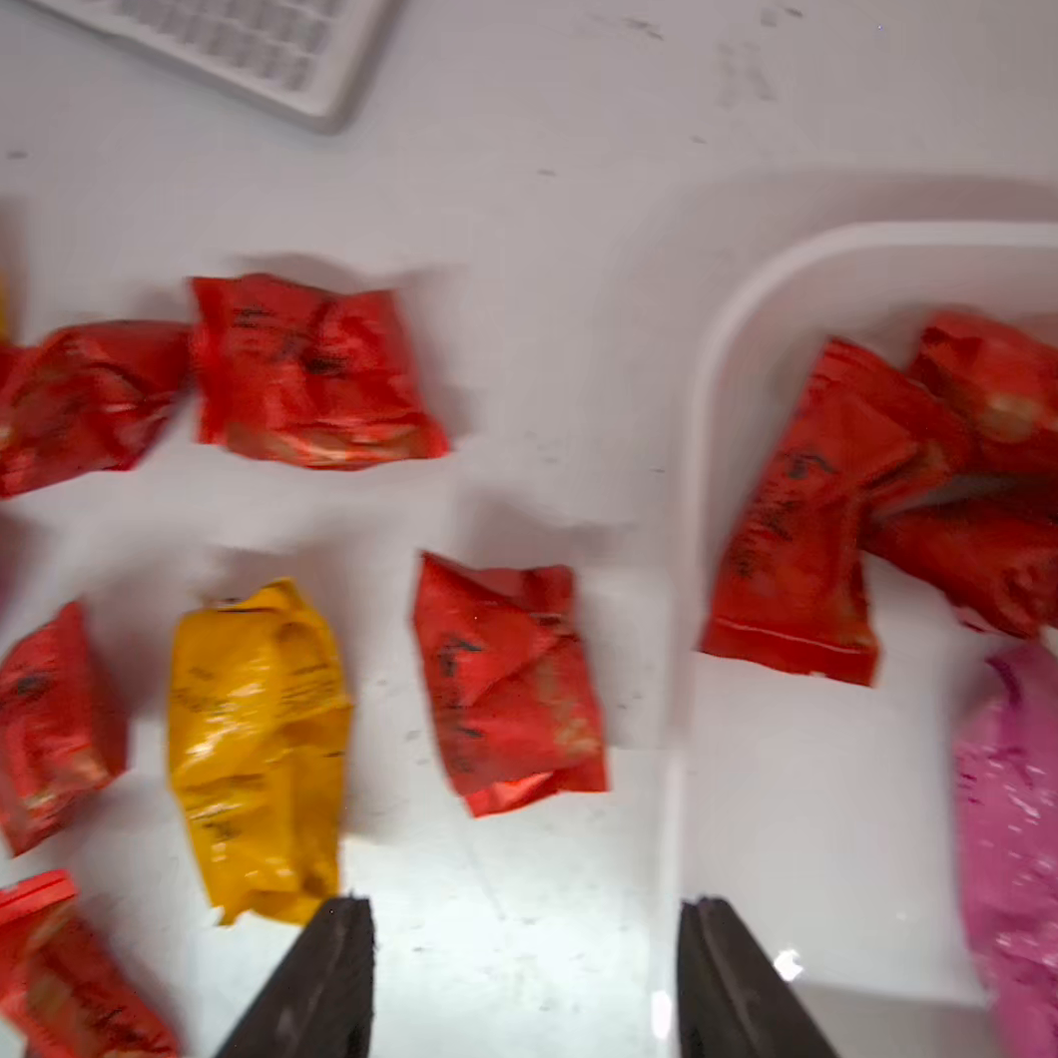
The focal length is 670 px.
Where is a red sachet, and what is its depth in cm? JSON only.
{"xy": [305, 364], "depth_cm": 22.7}
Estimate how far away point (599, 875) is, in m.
0.234
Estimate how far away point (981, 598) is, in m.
0.196
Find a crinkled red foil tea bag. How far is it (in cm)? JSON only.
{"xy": [46, 726], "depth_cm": 21.4}
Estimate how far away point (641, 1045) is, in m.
0.230
